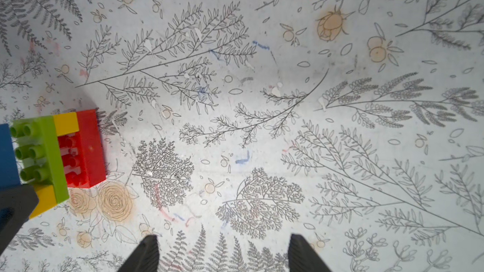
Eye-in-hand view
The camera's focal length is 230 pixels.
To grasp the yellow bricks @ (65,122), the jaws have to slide left.
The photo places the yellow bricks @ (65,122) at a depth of 0.186 m.
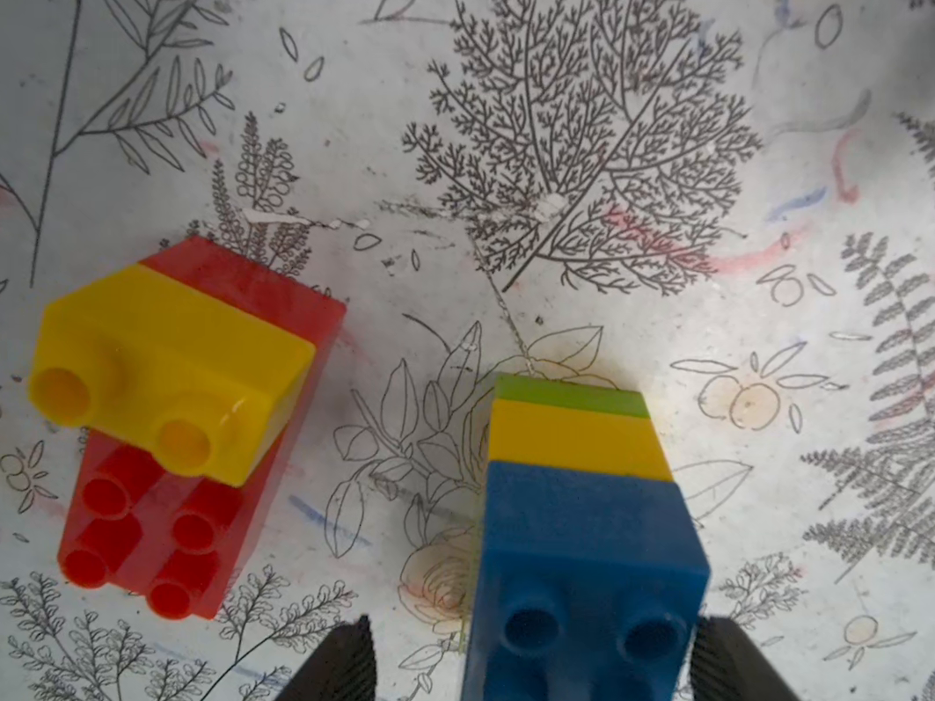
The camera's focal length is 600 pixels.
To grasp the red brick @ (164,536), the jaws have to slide left.
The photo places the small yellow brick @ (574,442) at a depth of 0.104 m.
